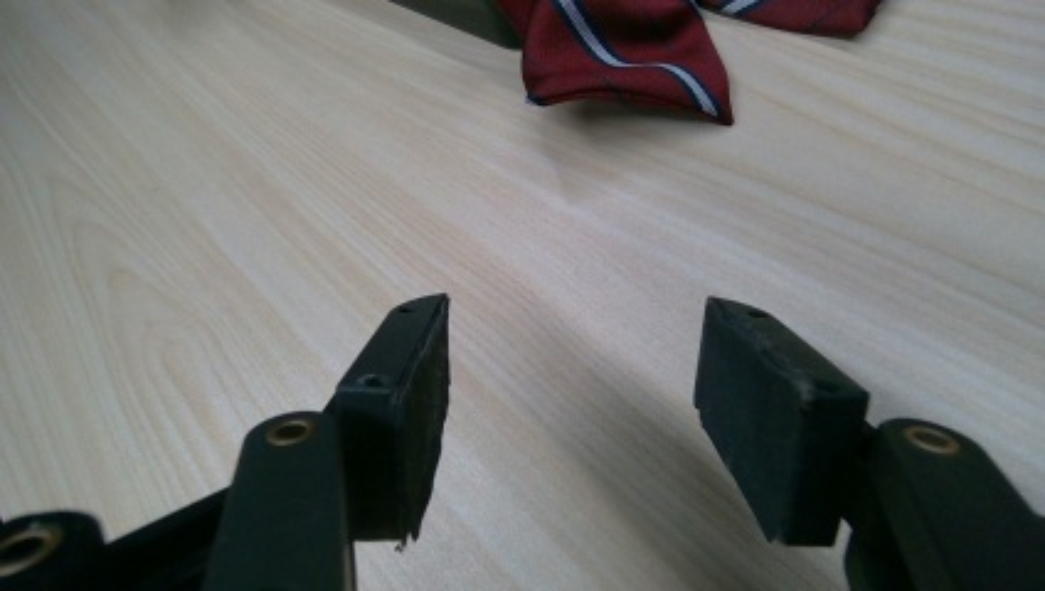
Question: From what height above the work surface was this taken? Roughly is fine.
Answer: Approximately 5 inches.

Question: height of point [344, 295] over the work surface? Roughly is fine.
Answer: Approximately 0 inches.

